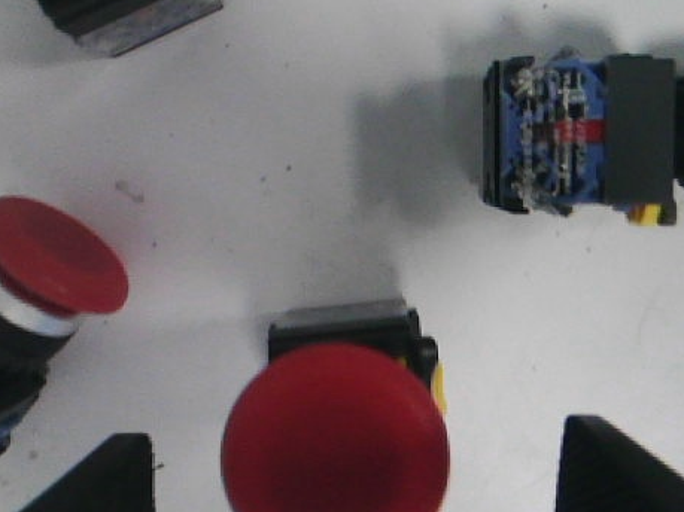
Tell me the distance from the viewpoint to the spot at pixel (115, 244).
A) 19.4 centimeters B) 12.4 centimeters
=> A
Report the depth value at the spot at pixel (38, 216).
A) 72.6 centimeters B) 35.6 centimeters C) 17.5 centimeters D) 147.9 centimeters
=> C
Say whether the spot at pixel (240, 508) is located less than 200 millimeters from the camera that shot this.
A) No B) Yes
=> B
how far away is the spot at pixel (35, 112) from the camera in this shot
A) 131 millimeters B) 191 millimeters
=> B
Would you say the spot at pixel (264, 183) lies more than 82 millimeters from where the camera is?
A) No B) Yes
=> B
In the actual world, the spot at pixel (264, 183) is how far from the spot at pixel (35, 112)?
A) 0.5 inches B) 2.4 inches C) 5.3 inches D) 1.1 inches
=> B
